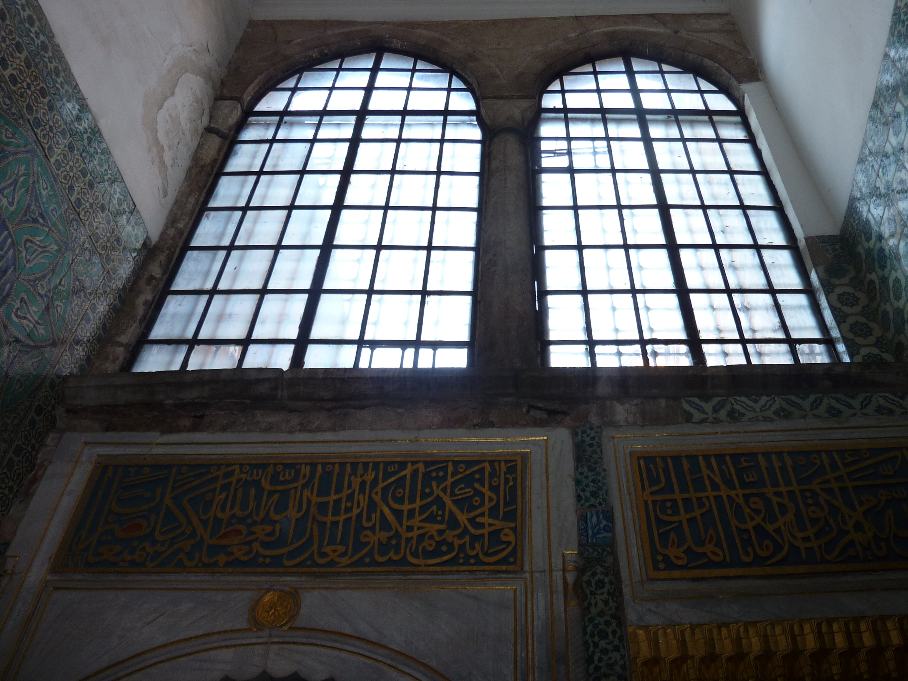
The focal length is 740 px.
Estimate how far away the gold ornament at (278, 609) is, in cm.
287.3
